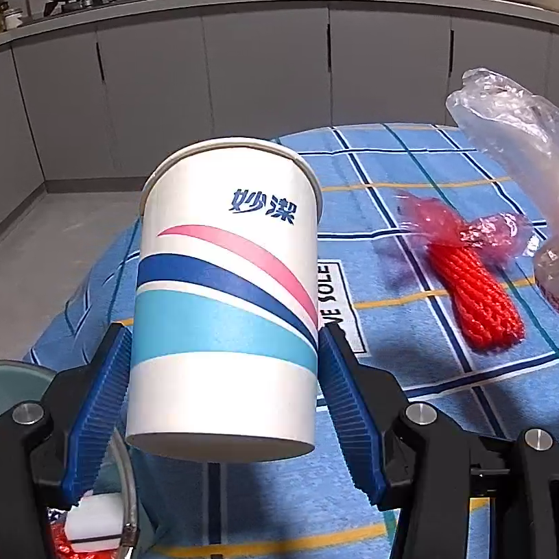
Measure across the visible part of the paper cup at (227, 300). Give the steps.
Physical size ≈ 5.0 cm
Edges: (136, 295), (315, 305)
Size in the image = √((315 - 136)² + (305 - 295)²) = 179 px
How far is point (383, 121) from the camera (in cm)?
140.0
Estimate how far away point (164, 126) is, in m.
1.580
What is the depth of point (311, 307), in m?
0.115
